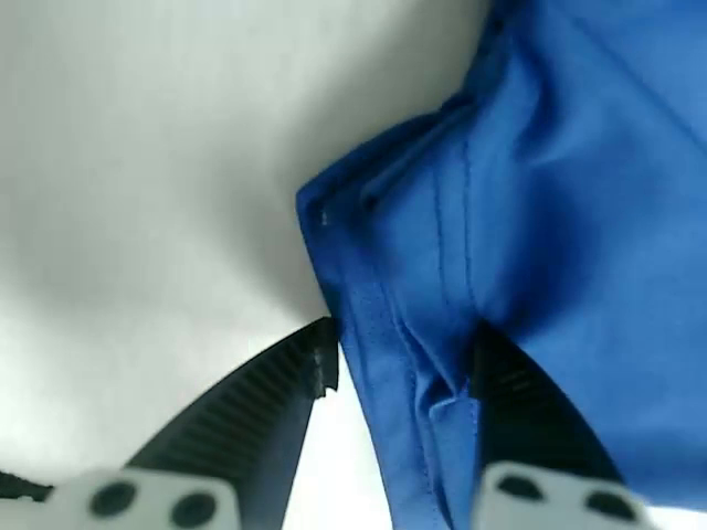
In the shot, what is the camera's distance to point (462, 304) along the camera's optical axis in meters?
0.121

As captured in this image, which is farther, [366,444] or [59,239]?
[366,444]

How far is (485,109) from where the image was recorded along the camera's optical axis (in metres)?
0.100

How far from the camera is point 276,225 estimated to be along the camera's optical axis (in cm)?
11.7

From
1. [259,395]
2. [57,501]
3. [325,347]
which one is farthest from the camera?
[325,347]

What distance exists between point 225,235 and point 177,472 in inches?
2.18

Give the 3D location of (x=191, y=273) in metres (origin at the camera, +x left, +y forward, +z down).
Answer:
(0.043, 0.123, 0.002)

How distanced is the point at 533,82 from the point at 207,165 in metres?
0.070

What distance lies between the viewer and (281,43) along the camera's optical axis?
9.8cm

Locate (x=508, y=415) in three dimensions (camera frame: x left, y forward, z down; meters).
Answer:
(-0.027, 0.092, 0.028)

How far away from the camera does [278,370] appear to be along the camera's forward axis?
0.354 feet

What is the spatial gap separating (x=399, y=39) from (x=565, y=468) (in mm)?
82

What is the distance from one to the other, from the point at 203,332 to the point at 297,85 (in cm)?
6.8

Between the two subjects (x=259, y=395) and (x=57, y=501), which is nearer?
(x=57, y=501)

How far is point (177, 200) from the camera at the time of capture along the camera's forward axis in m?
0.114

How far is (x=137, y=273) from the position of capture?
0.405ft

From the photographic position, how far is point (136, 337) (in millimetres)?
133

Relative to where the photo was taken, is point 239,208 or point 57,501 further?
point 239,208

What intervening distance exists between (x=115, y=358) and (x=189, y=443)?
0.063 meters

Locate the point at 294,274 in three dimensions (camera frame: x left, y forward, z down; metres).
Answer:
(0.017, 0.123, 0.002)

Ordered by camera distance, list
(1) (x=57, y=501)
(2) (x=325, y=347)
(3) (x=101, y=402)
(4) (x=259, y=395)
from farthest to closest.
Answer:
(3) (x=101, y=402) > (2) (x=325, y=347) > (4) (x=259, y=395) > (1) (x=57, y=501)

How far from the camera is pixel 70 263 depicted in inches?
4.84

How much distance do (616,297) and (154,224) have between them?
113 mm
